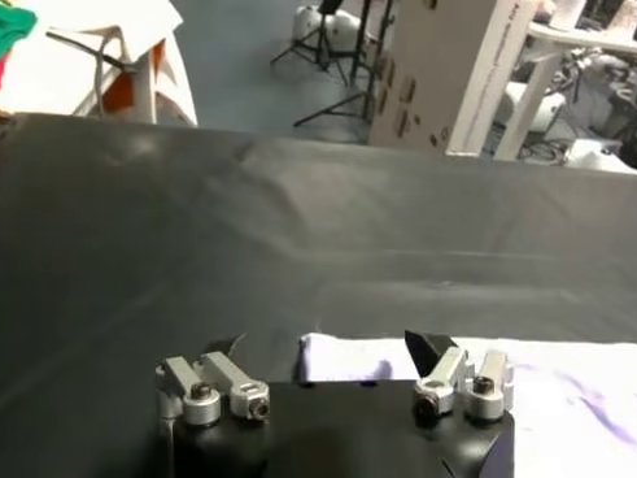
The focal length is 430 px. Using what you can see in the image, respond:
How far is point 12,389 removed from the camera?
19.6 cm

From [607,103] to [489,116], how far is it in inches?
101.94

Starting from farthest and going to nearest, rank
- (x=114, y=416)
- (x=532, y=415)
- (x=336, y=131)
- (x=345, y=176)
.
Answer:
1. (x=336, y=131)
2. (x=345, y=176)
3. (x=532, y=415)
4. (x=114, y=416)

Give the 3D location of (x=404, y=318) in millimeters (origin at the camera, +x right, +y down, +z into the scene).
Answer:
(54, 50, 269)

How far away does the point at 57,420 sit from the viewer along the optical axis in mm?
189

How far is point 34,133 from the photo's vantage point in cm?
36.4

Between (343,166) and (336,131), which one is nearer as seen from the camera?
(343,166)

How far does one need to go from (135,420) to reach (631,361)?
28.9 cm

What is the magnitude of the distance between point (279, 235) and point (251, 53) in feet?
10.54

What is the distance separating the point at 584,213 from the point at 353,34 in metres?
3.33

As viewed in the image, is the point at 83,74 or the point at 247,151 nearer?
the point at 247,151

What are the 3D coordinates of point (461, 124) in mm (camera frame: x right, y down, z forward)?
(398, -319, 1192)

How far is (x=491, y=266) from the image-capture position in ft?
1.06

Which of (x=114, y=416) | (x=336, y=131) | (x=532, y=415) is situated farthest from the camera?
(x=336, y=131)

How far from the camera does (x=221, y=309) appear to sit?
9.91 inches

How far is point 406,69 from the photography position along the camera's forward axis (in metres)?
1.52

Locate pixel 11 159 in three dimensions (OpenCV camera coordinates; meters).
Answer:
(-0.244, -0.063, 0.332)

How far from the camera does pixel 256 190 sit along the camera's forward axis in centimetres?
35.1

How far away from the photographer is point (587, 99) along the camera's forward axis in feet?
11.38

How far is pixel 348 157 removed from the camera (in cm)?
41.5

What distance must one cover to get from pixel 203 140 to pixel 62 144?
0.12 m

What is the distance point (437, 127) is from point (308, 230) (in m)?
1.09

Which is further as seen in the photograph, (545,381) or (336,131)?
(336,131)
